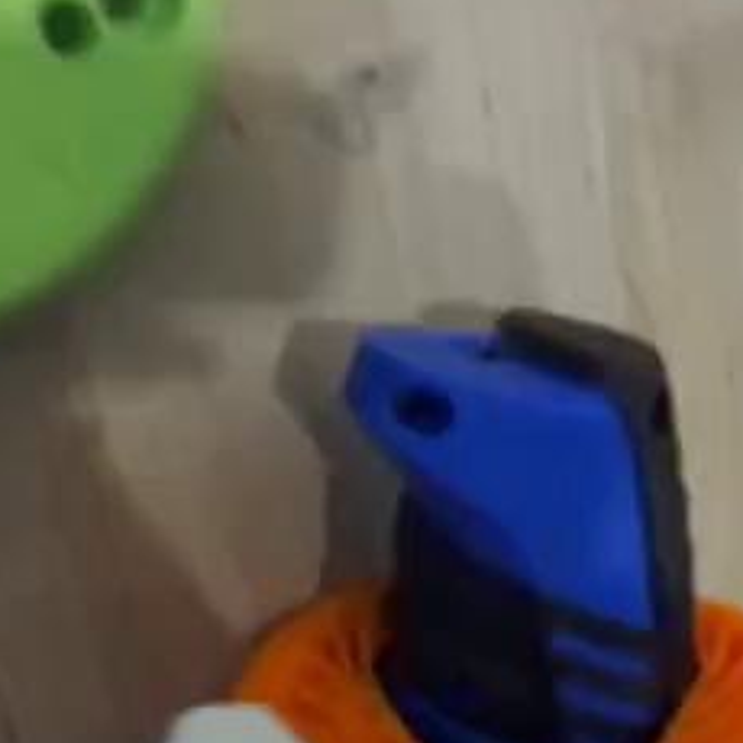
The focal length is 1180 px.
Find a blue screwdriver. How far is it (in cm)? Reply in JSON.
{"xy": [515, 589], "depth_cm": 16.3}
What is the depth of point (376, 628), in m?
0.18
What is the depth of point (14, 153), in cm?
12.2
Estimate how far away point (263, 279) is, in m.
0.16
